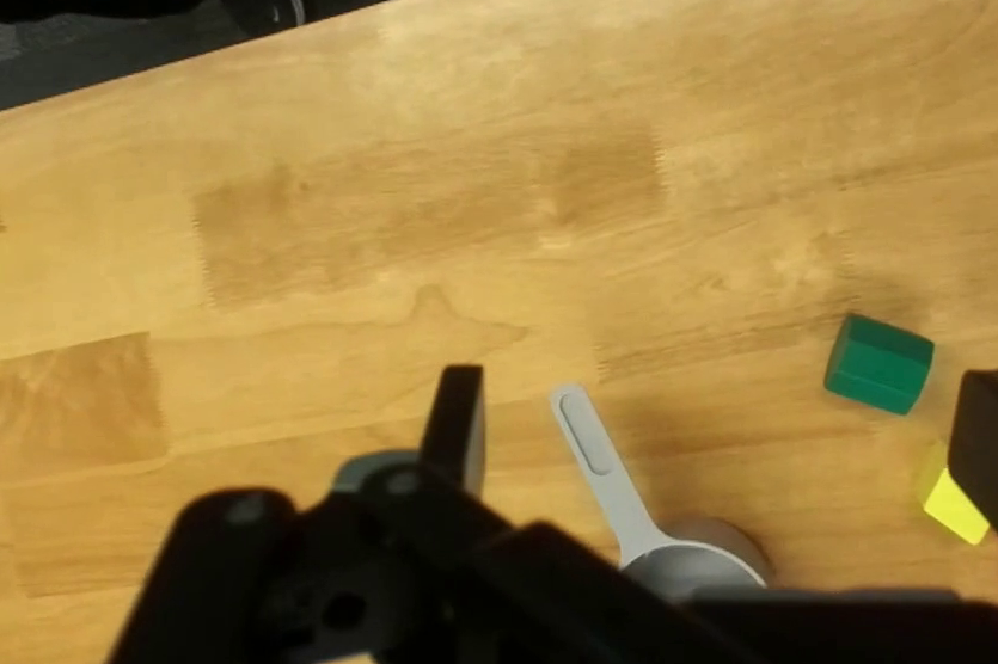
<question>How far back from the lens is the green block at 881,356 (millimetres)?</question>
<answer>I'd say 392 mm.</answer>
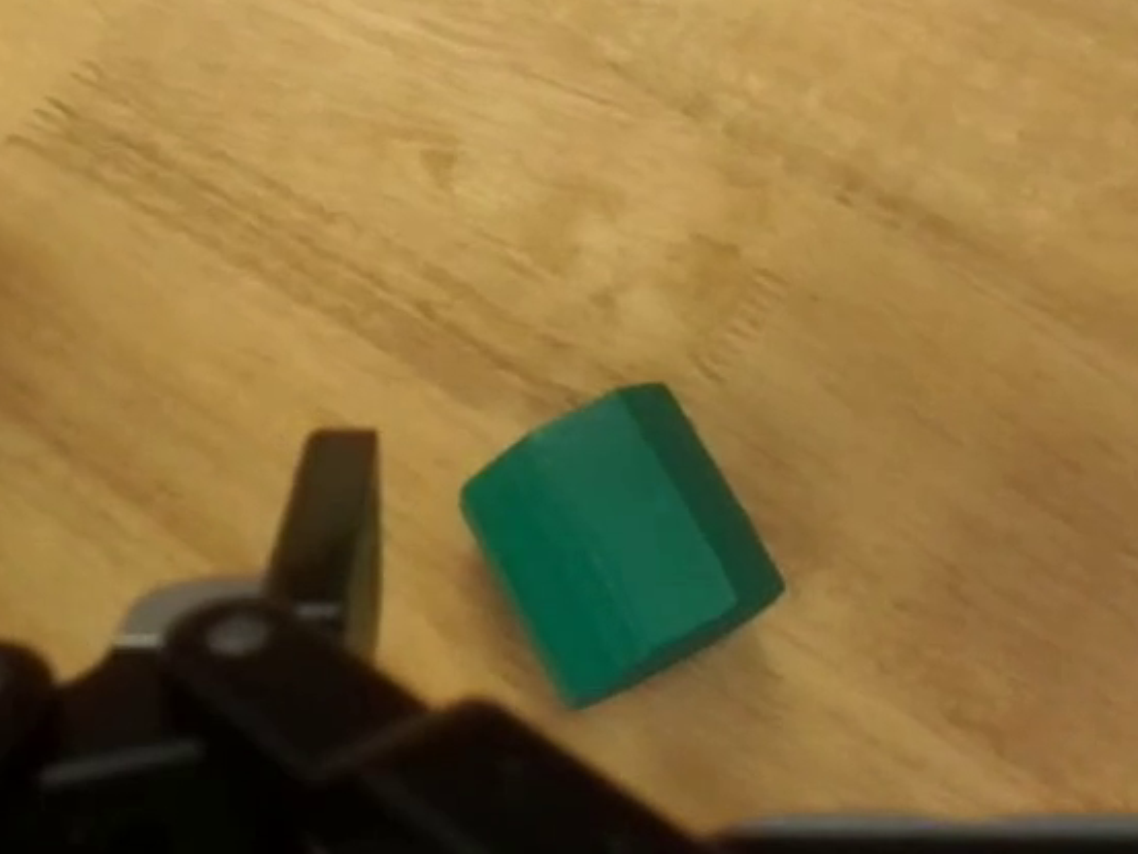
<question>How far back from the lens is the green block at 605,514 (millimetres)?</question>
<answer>I'd say 221 mm.</answer>
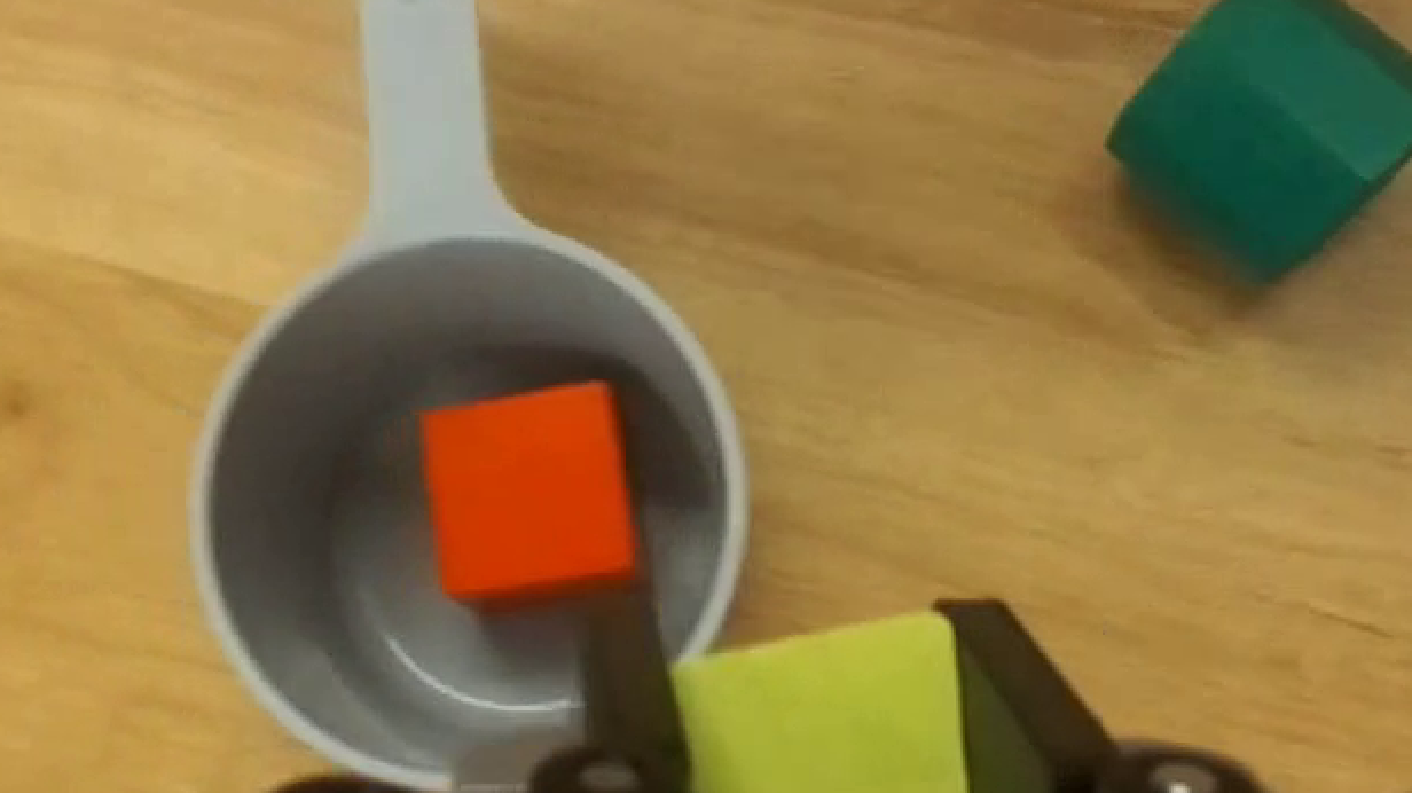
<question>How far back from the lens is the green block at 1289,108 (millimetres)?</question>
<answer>I'd say 259 mm.</answer>
